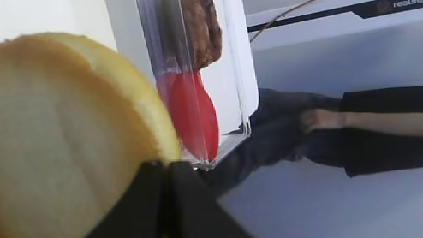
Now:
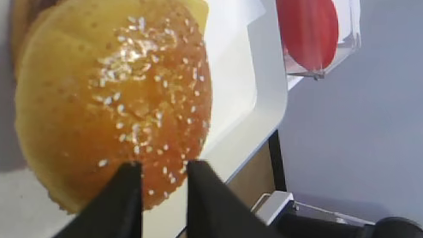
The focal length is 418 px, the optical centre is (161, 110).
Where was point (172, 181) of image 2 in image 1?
out of view
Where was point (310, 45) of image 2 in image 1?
[197, 138]
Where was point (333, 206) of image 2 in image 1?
out of view
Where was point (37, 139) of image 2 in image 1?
out of view
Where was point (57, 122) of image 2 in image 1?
out of view
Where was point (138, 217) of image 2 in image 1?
on the gripper
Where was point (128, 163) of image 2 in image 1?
on the gripper
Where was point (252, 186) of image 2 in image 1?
out of view
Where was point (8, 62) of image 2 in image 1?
out of view
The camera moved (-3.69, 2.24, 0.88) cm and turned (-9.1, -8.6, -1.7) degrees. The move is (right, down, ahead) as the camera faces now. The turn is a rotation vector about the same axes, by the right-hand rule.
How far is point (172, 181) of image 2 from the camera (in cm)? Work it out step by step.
Same point in image 1: out of view, so can't triangulate
Depth ≈ 16.2 cm
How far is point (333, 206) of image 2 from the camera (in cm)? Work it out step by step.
Same point in image 1: out of view, so can't triangulate
Depth ≈ 194.6 cm
